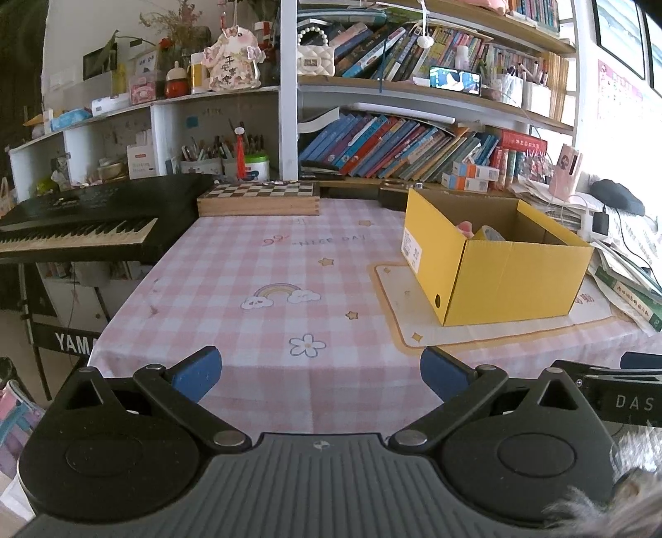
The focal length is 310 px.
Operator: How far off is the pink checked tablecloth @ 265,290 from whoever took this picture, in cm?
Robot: 42.4
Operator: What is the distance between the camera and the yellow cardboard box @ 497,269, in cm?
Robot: 31.6
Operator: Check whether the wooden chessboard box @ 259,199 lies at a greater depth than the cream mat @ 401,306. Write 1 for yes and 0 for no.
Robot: 1
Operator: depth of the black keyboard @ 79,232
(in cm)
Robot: 59.6
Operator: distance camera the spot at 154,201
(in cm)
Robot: 67.8
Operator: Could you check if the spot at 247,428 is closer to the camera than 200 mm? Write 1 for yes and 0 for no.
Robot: 0
